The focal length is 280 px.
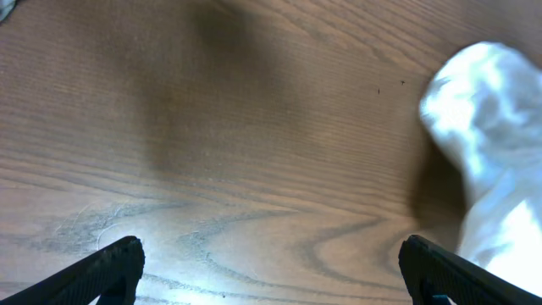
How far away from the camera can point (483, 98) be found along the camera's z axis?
358 mm

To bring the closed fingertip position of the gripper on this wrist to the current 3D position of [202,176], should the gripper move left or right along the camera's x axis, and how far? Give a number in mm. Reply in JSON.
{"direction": "left", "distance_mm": 62}

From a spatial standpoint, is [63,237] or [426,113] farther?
[426,113]

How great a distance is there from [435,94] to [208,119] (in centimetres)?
27.9

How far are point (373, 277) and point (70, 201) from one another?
0.998 ft

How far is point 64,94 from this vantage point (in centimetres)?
21.3

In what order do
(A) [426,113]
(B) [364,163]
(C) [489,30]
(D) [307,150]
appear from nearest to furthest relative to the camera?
(D) [307,150]
(B) [364,163]
(A) [426,113]
(C) [489,30]

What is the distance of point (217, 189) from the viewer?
0.252m

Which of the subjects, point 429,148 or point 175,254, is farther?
point 429,148

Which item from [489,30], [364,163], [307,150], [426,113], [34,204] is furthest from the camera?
[489,30]

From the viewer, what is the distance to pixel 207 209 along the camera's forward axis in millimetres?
248

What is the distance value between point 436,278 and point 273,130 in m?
0.208

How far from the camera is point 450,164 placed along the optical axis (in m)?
0.351

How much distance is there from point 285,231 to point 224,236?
0.060 meters

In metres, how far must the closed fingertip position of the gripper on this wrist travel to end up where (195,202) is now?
0.165

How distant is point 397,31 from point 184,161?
11.25 inches

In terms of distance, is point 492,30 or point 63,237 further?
point 492,30

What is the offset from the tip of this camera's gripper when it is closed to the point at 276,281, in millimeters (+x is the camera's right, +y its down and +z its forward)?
(4, 92, 174)

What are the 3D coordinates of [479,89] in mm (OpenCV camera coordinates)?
(272, -84, 358)

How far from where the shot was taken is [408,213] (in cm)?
32.6

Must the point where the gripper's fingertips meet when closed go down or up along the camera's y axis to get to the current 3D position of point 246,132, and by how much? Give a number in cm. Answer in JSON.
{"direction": "up", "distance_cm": 5.3}

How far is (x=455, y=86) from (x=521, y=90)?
107 millimetres

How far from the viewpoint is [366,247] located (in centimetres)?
30.5

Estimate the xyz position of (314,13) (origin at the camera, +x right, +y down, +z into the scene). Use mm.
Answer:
(44, -148, 289)

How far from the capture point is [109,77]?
0.224 metres

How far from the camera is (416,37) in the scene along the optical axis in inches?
13.22

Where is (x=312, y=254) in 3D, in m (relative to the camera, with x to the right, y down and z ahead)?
(0.041, 0.104, 0.283)
